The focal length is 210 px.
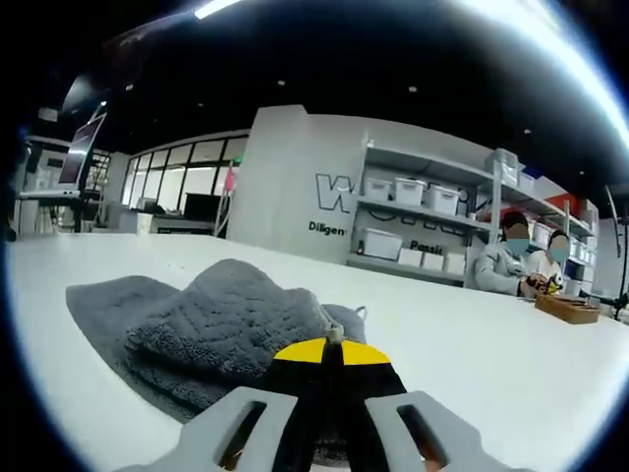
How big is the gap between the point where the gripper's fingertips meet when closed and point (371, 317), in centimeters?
22.0

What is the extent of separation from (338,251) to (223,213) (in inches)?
64.66

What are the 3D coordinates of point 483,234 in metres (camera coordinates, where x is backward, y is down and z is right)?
(-2.110, -0.151, 2.004)

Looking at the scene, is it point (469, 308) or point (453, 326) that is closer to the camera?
point (453, 326)

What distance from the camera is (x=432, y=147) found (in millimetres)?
2296

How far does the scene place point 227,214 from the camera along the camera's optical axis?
2.500 meters

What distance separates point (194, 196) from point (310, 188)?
8.122ft

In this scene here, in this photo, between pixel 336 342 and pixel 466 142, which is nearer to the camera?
pixel 336 342

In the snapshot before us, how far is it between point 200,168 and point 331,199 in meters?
3.023

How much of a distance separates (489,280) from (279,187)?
8.123 ft

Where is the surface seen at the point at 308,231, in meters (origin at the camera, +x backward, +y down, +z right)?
(-2.642, -0.187, -0.229)

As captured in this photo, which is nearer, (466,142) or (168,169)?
(466,142)

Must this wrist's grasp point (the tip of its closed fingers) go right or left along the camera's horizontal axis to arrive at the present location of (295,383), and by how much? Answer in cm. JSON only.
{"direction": "left", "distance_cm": 2.3}

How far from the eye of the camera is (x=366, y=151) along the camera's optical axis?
1873mm

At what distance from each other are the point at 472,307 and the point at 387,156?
193.3cm

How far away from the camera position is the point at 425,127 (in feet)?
7.574

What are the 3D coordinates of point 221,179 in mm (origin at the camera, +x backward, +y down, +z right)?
(-3444, -1266, -1978)

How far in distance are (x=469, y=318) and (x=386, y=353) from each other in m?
0.291

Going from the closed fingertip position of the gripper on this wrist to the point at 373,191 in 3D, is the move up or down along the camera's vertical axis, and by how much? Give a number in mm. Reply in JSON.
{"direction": "up", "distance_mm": 615}

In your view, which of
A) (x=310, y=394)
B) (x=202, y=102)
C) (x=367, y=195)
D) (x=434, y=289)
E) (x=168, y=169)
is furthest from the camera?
(x=168, y=169)

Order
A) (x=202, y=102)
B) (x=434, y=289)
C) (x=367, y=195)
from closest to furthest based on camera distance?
(x=434, y=289) < (x=367, y=195) < (x=202, y=102)

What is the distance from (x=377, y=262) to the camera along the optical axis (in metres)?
1.963

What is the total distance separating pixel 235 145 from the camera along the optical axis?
11.045 feet

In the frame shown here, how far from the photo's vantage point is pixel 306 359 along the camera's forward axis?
0.085 metres

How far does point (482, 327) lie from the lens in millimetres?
304

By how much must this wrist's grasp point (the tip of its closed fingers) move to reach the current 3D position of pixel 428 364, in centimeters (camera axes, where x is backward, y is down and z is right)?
(-6.1, 7.9, 10.4)

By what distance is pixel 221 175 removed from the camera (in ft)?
11.298
